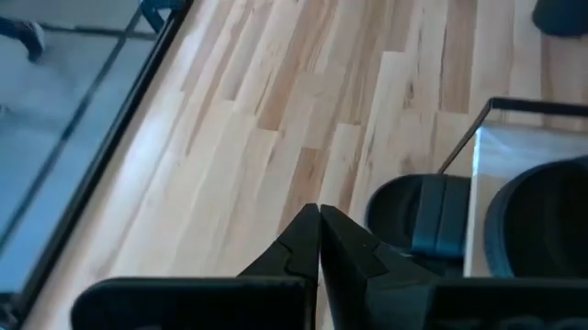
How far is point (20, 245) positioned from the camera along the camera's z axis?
1.527 meters

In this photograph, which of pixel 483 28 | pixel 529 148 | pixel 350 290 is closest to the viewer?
pixel 350 290

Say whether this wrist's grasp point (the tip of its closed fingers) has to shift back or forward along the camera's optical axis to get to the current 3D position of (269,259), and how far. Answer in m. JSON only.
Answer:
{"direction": "back", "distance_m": 0.044}

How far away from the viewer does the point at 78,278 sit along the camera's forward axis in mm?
434

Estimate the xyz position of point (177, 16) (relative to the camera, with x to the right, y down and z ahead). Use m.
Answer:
(-0.240, -0.307, 0.600)

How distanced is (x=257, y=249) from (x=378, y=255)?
1.156ft

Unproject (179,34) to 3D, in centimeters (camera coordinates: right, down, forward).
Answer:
(-23.5, -27.0, 59.6)

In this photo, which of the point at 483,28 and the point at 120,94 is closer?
the point at 483,28

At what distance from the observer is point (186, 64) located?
22.04 inches

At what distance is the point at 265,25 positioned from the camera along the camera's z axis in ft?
1.843

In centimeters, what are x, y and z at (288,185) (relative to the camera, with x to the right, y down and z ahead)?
(-1.1, 2.6, 42.8)

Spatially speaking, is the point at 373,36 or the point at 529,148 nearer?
the point at 529,148

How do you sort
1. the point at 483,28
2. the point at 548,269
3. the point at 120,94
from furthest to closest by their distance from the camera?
the point at 120,94
the point at 483,28
the point at 548,269

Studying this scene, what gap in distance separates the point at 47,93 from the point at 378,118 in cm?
245.2

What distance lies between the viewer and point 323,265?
0.093 metres

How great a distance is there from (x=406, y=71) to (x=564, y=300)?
0.481 meters

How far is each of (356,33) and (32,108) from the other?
7.859 feet

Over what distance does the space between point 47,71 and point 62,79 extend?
0.591 ft

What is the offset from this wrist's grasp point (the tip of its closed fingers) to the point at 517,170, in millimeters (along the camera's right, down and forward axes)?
(166, -17, 125)

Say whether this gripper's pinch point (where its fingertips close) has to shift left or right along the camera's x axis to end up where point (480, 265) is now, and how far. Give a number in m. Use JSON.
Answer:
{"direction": "right", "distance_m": 0.125}

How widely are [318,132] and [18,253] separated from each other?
1859 mm

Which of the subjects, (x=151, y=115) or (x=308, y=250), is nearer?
(x=308, y=250)

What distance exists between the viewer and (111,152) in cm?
50.8

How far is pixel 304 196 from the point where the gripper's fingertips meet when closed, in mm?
308

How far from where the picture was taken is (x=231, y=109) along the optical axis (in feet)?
1.640

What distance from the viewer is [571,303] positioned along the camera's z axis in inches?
1.43

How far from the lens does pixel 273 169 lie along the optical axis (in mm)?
443
